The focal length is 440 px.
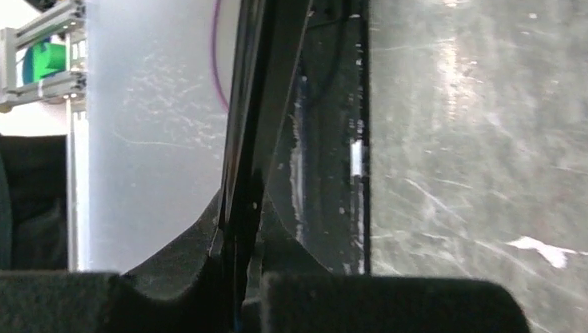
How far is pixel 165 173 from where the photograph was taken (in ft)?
1.790

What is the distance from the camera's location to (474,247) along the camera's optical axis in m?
0.318

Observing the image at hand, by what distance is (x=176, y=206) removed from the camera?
1.750 ft

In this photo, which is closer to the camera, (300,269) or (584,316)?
(300,269)

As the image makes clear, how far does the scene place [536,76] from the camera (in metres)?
0.288

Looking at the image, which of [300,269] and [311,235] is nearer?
[300,269]

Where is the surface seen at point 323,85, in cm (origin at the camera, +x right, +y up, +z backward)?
(2.6, 7.3, -38.9)

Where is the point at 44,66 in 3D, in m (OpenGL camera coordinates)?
(-0.488, 0.195, -0.802)

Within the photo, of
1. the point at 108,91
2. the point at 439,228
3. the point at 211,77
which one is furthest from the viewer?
the point at 108,91

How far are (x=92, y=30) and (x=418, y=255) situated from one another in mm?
600

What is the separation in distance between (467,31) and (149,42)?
1.335 ft

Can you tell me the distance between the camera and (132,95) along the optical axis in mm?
590

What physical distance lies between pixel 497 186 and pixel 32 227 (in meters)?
0.974

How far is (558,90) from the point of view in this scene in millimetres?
281

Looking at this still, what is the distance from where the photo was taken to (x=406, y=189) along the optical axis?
1.141 feet

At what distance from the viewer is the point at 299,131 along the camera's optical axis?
406mm

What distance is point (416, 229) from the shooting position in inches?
13.55

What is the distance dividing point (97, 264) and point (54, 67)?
1.200ft

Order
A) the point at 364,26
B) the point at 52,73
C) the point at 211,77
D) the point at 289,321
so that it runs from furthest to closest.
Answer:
1. the point at 52,73
2. the point at 211,77
3. the point at 364,26
4. the point at 289,321

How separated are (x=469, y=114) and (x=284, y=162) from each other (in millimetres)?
171

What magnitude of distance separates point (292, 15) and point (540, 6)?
0.919 ft

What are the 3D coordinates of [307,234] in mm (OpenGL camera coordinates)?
(12, -62, -406)
